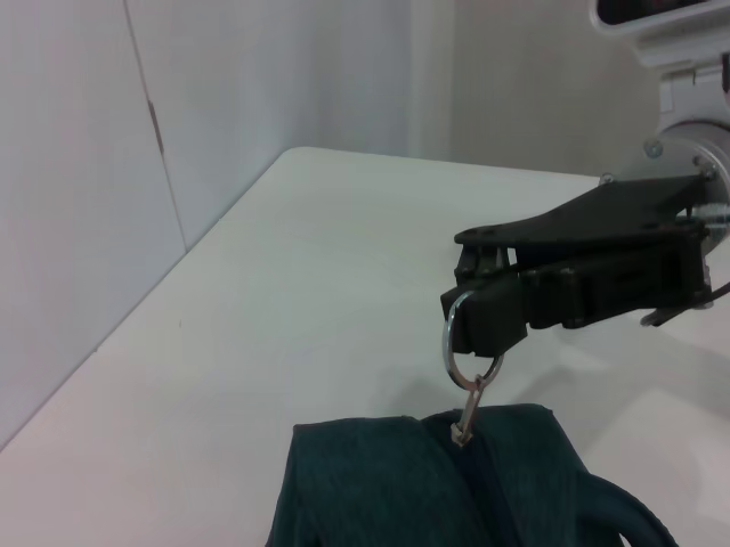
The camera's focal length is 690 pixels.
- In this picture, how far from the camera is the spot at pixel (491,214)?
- About 67.1cm.
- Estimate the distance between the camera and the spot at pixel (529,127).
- About 143.2cm.
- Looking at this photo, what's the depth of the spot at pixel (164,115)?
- About 56.1cm.
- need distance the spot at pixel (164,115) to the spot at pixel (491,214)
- About 31.2cm.
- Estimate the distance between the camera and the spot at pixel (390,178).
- About 73.8cm.
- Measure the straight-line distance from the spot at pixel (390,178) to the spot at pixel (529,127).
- About 79.0cm.
